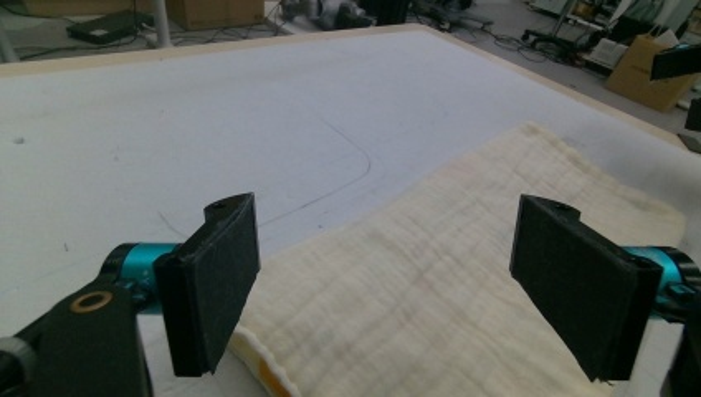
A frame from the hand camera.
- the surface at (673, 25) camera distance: 2.841 metres
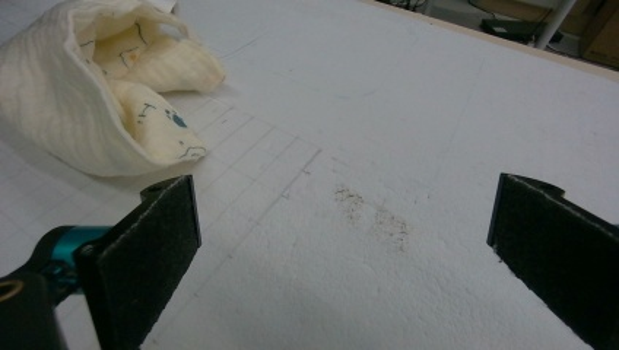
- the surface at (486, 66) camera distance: 0.315 metres
